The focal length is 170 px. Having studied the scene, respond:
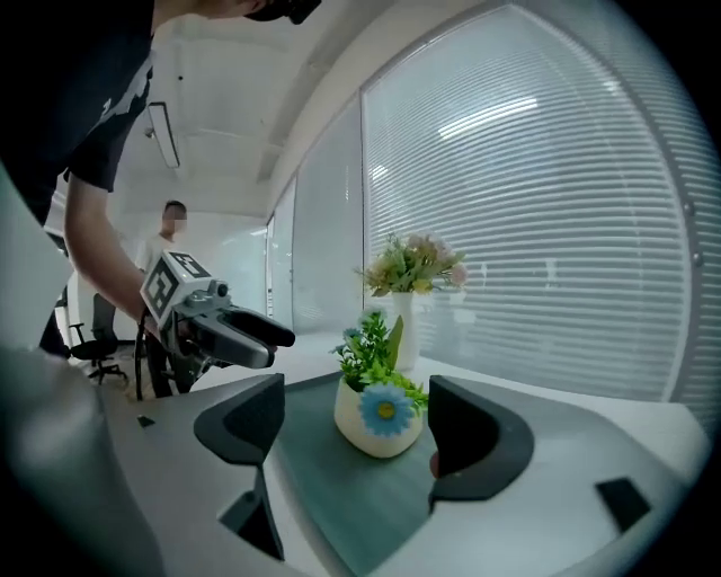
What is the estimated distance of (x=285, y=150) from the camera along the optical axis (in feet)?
7.544

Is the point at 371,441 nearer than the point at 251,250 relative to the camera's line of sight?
Yes

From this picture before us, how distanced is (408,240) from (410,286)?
0.375 ft

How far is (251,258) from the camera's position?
10.427ft

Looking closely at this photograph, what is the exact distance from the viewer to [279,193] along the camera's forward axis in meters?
2.328

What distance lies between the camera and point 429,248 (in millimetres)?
377

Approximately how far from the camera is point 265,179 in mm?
3136

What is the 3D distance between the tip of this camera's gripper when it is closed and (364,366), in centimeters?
9.8

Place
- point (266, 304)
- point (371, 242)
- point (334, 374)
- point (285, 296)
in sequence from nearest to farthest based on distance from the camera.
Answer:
1. point (334, 374)
2. point (371, 242)
3. point (285, 296)
4. point (266, 304)

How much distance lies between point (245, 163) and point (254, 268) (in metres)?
2.161

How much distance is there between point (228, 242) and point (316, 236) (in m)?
2.845

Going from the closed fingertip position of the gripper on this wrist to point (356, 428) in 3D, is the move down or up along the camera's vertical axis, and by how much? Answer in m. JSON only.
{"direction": "down", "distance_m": 0.119}

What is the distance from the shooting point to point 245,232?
3039 millimetres

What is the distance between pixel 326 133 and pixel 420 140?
1.116m

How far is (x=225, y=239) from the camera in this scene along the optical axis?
2.802m

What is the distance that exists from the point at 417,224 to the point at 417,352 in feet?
1.388

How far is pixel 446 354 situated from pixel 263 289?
12.207 feet

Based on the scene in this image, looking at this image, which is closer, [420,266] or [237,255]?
[420,266]

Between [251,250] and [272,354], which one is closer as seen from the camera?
[272,354]

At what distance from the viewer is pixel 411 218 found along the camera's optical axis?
585mm

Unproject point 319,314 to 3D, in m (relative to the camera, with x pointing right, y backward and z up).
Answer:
(-0.281, -1.158, -0.199)

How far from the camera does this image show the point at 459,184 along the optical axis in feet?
1.435

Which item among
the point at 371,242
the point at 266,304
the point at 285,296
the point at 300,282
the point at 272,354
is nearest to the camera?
the point at 272,354

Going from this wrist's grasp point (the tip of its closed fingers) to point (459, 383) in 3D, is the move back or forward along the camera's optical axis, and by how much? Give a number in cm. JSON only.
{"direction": "back", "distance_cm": 2.5}

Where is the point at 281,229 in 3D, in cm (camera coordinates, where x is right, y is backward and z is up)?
(-110.2, -219.8, 80.1)

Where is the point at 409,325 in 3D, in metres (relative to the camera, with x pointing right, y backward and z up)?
(0.125, -0.413, -0.097)

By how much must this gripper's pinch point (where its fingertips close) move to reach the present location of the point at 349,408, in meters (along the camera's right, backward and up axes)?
(-0.005, -0.075, -0.096)
